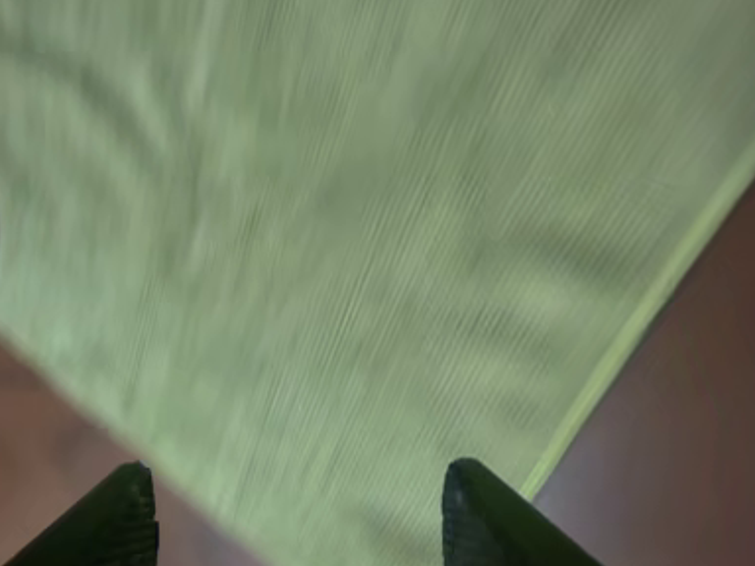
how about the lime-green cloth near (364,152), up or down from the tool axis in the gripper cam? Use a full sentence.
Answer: In image space, the end effector points at the lime-green cloth near (364,152) after moving up.
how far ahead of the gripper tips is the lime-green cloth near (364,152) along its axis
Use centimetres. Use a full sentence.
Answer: In the gripper's forward direction, the gap from the tips to the lime-green cloth near (364,152) measures 12.9 cm.
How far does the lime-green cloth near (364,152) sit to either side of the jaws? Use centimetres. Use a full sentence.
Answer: Centering the tool tip on the lime-green cloth near (364,152) calls for a sideways translation of 2.3 cm right.
